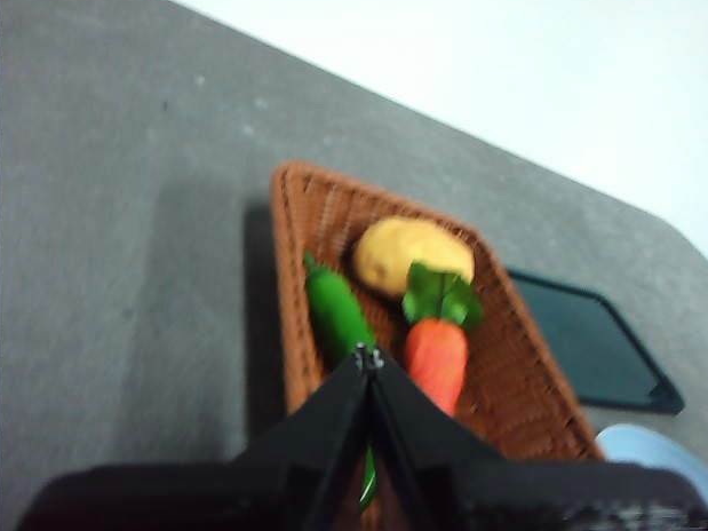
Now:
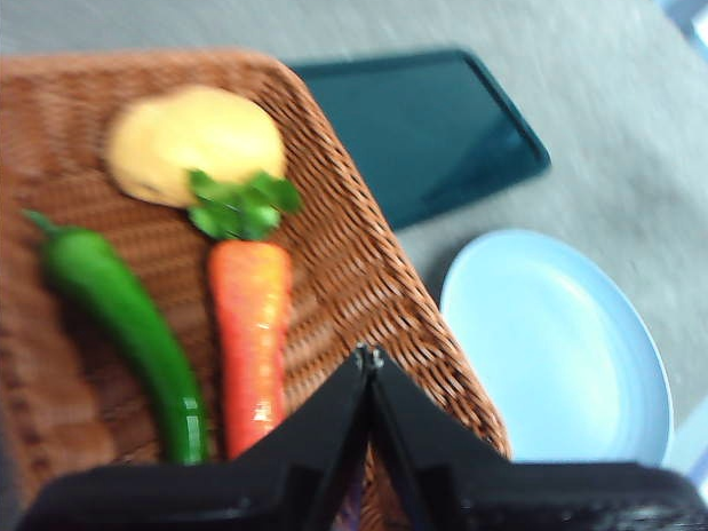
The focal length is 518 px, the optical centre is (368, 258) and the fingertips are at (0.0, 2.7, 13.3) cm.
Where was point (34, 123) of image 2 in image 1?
[316, 212]
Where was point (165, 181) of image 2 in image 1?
[394, 264]
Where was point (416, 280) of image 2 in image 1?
[575, 406]
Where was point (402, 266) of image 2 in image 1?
[562, 387]
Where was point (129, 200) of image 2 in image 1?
[357, 287]
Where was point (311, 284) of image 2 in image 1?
[475, 395]
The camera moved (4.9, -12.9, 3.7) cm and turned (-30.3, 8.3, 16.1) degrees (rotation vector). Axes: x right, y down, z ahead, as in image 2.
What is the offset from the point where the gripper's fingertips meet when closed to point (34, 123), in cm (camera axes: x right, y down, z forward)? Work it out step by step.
Same point in image 1: (316, 212)
Lens distortion: small
With the camera's turn undone = (316, 212) rotated by (30.3, -8.3, -16.1) degrees = (159, -77)
Parallax in y = -77 − 123 = -200 px
Pixels from centre = -77 − 258 = -335 px
Depth = (focal length × move down − pixels from centre × move ahead) / parallax = (518 × (-12.9) − (-335) × 3.7) / (-200) = (-6682.2 − (-1239.5)) / (-200) = -5442.7 / (-200) = 27.2 cm
Right of the camera = (x − centre x) × depth / focal length = (34 − 368) × 27.2 / 518 = -17.5 cm
Down from the camera = (y − centre y) × depth / focal length = (123 − 258) × 27.2 / 518 = -7.1 cm
Offset = (right, down, depth) − fingertips = (-17.5, -7.1, 27.2) − (0.0, 2.7, 13.3) = (-17.5, -9.8, 13.9) cm
Would closing now pinch that exact spot? no
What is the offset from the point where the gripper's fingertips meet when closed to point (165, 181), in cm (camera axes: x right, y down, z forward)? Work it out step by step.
Same point in image 1: (394, 264)
Lens distortion: small
With the camera's turn undone = (394, 264) rotated by (30.3, -8.3, -16.1) degrees = (274, -31)
Parallax in y = -31 − 181 = -212 px
Pixels from centre = -31 − 258 = -289 px
Depth = (focal length × move down − pixels from centre × move ahead) / parallax = (518 × (-12.9) − (-289) × 3.7) / (-212) = (-6682.2 − (-1069.3)) / (-212) = -5612.9 / (-212) = 26.5 cm
Right of the camera = (x − centre x) × depth / focal length = (165 − 368) × 26.5 / 518 = -10.4 cm
Down from the camera = (y − centre y) × depth / focal length = (181 − 258) × 26.5 / 518 = -3.9 cm
Offset = (right, down, depth) − fingertips = (-10.4, -3.9, 26.5) − (0.0, 2.7, 13.3) = (-10.4, -6.6, 13.2) cm
Would closing now pinch that exact spot? no
